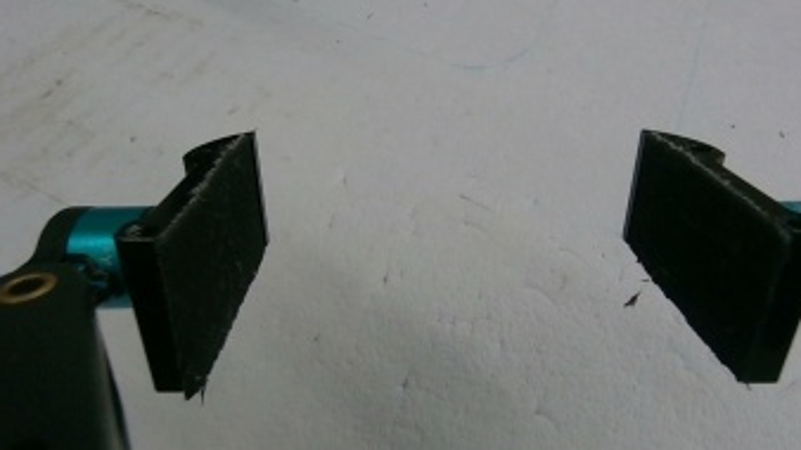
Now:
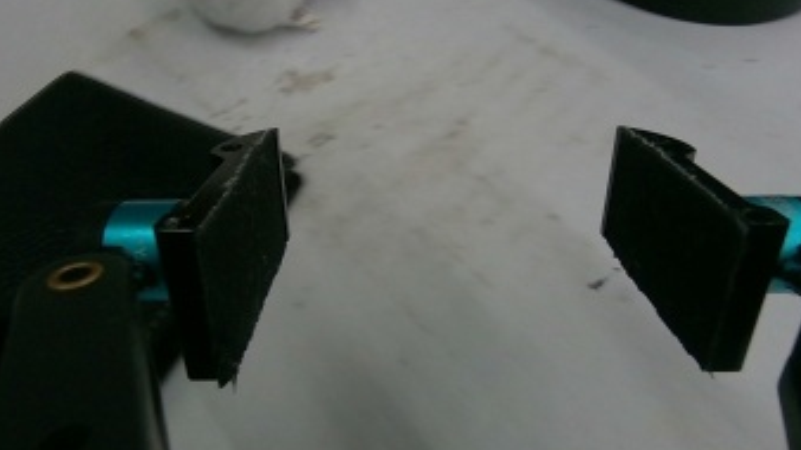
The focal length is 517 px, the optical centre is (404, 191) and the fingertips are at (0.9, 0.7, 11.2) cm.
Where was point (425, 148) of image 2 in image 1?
[18, 110]
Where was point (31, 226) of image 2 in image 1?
out of view
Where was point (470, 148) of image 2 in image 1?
[62, 100]
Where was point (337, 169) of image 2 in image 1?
out of view
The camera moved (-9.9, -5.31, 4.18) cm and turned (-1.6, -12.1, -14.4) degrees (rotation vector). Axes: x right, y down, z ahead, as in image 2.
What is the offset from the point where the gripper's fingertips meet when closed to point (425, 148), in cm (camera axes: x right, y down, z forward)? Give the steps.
Same point in image 1: (18, 110)
Lens distortion: small
Corrected for the turn = (18, 110) rotated by (1.6, 12.1, 14.4) degrees = (193, 35)
Shift in x = 193 - 425 = -232 px
Pixels from centre = 193 - 404 = -211 px
Depth = (focal length × move right - pixels from centre × move ahead) / shift = (517 × (-9.9) - (-211) × 4.18) / (-232) = (-5118.3 - (-881.98)) / (-232) = -4236.32 / (-232) = 18.3 cm
Right of the camera = (x - centre x) × depth / focal length = (425 - 404) × 18.3 / 517 = 0.7 cm
Down from the camera = (y - centre y) × depth / focal length = (148 - 191) × 18.3 / 517 = -1.5 cm
Offset = (right, down, depth) - fingertips = (0.7, -1.5, 18.3) - (0.9, 0.7, 11.2) = (-0.2, -2.2, 7.1) cm
Between the fingers? no
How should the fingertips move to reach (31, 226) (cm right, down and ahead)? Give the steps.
Same point in image 1: out of view, so can't triangulate
Depth ≈ 15.3 cm
Right of the camera = (x - centre x) × depth / focal length = (31 - 404) × 15.3 / 517 = -11.0 cm
Down from the camera = (y - centre y) × depth / focal length = (226 - 191) × 15.3 / 517 = 1.0 cm
Offset = (right, down, depth) - fingertips = (-11.0, 1.0, 15.3) - (0.9, 0.7, 11.2) = (-11.9, 0.3, 4.1) cm
Between the fingers? no
